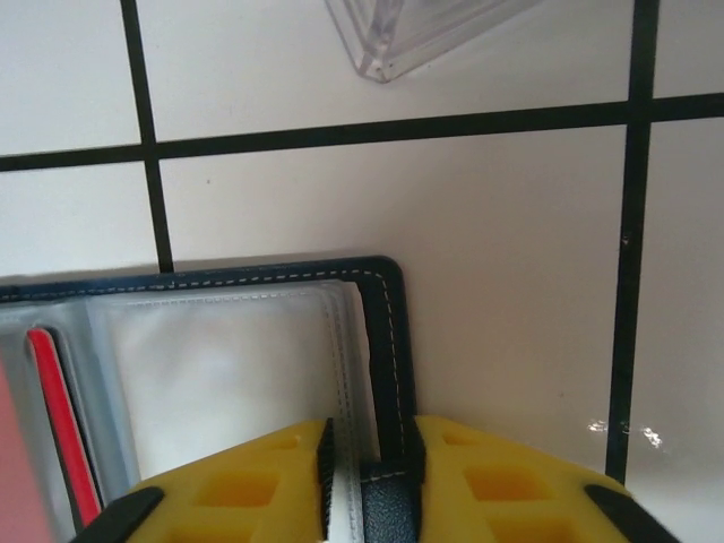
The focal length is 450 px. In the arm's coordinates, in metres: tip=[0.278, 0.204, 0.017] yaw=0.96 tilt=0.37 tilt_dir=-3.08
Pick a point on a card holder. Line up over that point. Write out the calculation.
Card holder: pixel (390, 339)
Going straight down, the gripper lands at: (378, 424)
Offset right in the image ≈ 0.003 m
Offset up in the image ≈ 0.020 m
Image right, in the arm's axes = (cos(yaw), sin(yaw)) = (cos(0.96), sin(0.96)) = (0.574, 0.819)
Image up, in the arm's axes = (-sin(yaw), cos(yaw)) = (-0.819, 0.574)
Move = offset right × image right + offset up × image up = 0.003 × (0.574, 0.819) + 0.020 × (-0.819, 0.574) = (-0.015, 0.014) m
Goal = tip + move = (0.278, 0.204) + (-0.015, 0.014) = (0.263, 0.218) m
Distance to move = √((-0.015)² + 0.014²) = 0.021 m
Lined up before moving (within 0.02 m)? 0.021 ≥ 0.02, so no
